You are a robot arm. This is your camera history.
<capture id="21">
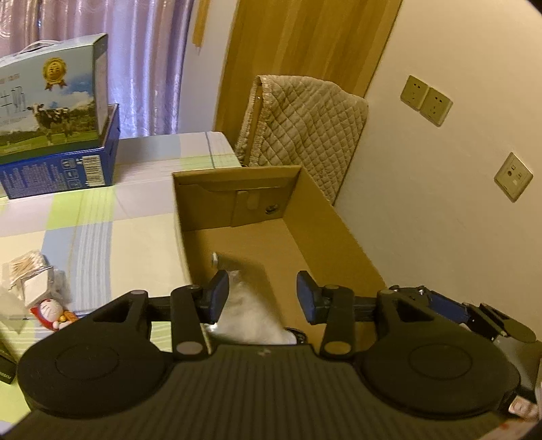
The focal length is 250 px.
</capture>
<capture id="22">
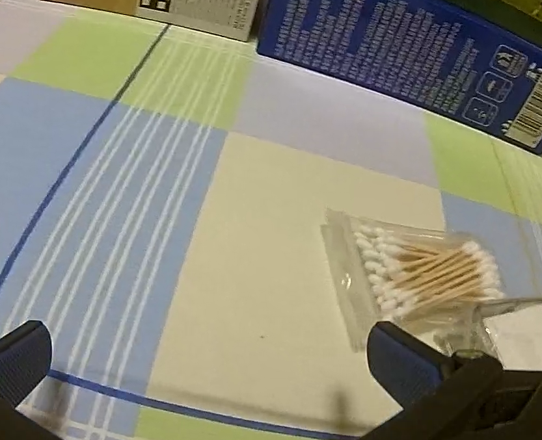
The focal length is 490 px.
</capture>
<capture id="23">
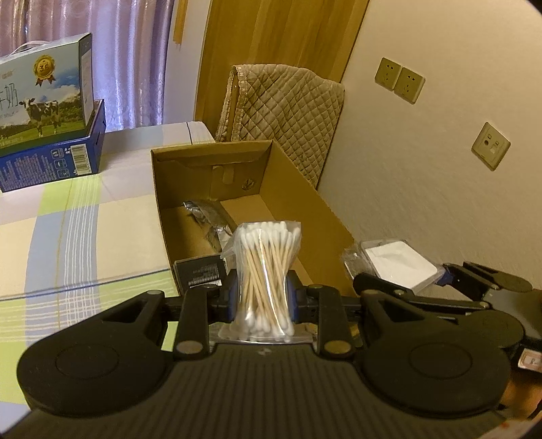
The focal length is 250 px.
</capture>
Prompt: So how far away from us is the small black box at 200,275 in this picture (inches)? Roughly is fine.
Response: Somewhere near 8 in.

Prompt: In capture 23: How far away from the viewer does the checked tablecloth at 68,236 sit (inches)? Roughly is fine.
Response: 14 in, roughly.

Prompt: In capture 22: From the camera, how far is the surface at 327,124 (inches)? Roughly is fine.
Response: 13 in or so.

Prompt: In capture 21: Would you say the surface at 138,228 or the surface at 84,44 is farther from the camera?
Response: The surface at 138,228 is more distant.

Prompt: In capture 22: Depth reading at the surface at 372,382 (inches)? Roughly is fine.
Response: 8 in or so.

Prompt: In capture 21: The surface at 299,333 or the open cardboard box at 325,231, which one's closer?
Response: The surface at 299,333 is the nearer one.

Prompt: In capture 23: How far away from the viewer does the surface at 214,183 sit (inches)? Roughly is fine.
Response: I'd say 17 in.

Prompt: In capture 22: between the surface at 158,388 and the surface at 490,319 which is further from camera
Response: The more distant is the surface at 490,319.

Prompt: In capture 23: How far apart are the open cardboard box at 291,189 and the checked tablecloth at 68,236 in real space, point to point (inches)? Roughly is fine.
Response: I'd say 16 in.

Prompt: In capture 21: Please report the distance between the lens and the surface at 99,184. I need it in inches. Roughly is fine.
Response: Approximately 17 in.

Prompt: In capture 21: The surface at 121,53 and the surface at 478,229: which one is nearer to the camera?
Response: The surface at 478,229, I think.

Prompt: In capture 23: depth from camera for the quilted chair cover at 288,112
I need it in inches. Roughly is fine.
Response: Roughly 29 in from the viewpoint.

